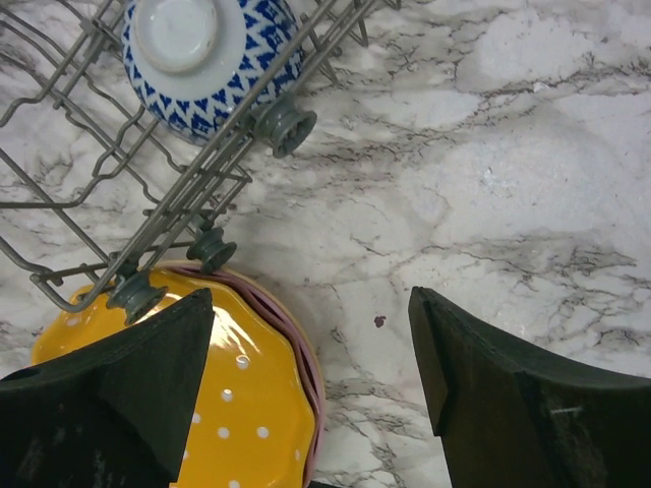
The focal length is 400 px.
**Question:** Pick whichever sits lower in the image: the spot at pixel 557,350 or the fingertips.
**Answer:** The spot at pixel 557,350

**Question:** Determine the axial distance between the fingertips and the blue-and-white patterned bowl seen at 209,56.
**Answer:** 126 mm

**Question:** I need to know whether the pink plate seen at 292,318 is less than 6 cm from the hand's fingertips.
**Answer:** No

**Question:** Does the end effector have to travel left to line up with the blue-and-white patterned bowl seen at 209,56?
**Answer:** Yes

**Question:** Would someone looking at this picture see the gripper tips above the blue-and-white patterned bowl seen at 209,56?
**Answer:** No

